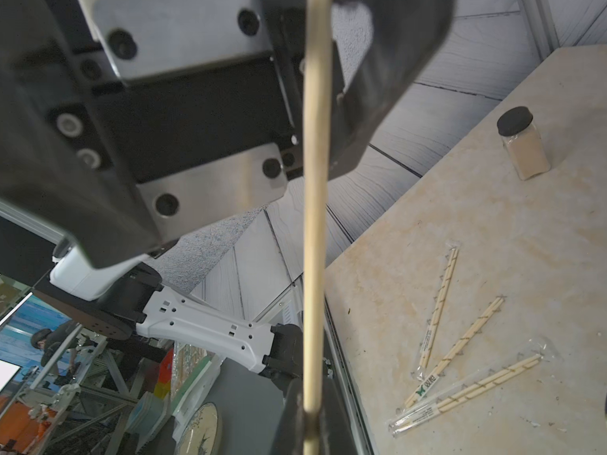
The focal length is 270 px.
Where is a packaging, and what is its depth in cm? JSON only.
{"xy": [538, 352], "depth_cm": 30.9}
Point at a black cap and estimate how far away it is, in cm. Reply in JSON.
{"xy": [514, 121], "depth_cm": 39.0}
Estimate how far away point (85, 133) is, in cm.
6.9
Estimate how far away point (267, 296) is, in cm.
76.4
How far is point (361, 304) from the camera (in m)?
0.54
